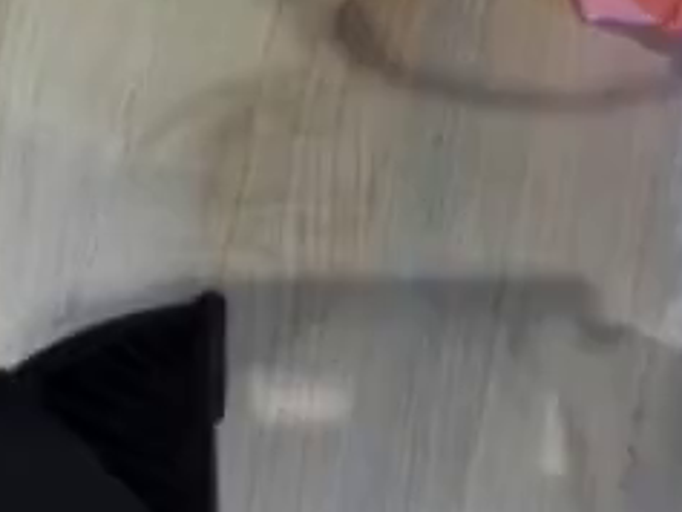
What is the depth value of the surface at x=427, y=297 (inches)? 13.6
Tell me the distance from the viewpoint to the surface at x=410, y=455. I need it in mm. 338
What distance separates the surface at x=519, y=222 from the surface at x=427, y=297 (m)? 0.038
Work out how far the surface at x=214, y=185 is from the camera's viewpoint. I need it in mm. 348
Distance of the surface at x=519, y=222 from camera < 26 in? Yes
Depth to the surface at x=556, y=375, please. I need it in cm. 34.2
